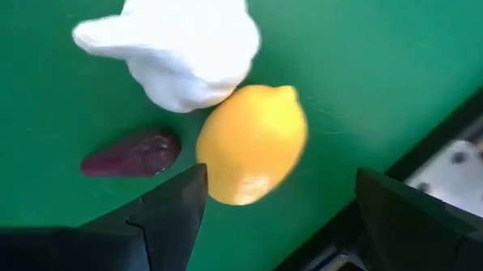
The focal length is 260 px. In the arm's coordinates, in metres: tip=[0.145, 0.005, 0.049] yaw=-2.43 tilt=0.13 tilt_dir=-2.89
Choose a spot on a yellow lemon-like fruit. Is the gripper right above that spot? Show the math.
Yellow lemon-like fruit: pixel (252, 141)
Spot straight below the gripper: (281, 162)
Offset right in the image ≈ -0.013 m
Offset up in the image ≈ 0.011 m
Image right, in the arm's axes = (cos(yaw), sin(yaw)) = (cos(-2.43), sin(-2.43)) = (-0.757, -0.653)
Image up, in the arm's axes = (-sin(yaw), cos(yaw)) = (0.653, -0.757)
Move = offset right * image right + offset up * image up = -0.013 * (-0.757, -0.653) + 0.011 * (0.653, -0.757) = (0.017, 0.000) m
New position = tip + move = (0.145, 0.005) + (0.017, 0.000) = (0.162, 0.005) m
Distance to move = sqrt(0.017^2 + 0.000^2) = 0.017 m
Lined up (within 0.02 m)? 0.017 < 0.02, so yes
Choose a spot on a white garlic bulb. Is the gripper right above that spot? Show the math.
White garlic bulb: pixel (179, 44)
Spot straight below the gripper: (281, 162)
Offset right in the image ≈ -0.039 m
Offset up in the image ≈ 0.052 m
Image right, in the arm's axes = (cos(yaw), sin(yaw)) = (cos(-2.43), sin(-2.43)) = (-0.757, -0.653)
Image up, in the arm's axes = (-sin(yaw), cos(yaw)) = (0.653, -0.757)
Move = offset right * image right + offset up * image up = -0.039 * (-0.757, -0.653) + 0.052 * (0.653, -0.757) = (0.063, -0.014) m
New position = tip + move = (0.145, 0.005) + (0.063, -0.014) = (0.208, -0.009) m
Distance to move = sqrt(0.063^2 + (-0.014)^2) = 0.065 m
Lined up (within 0.02 m)? 0.065 >= 0.02, so no
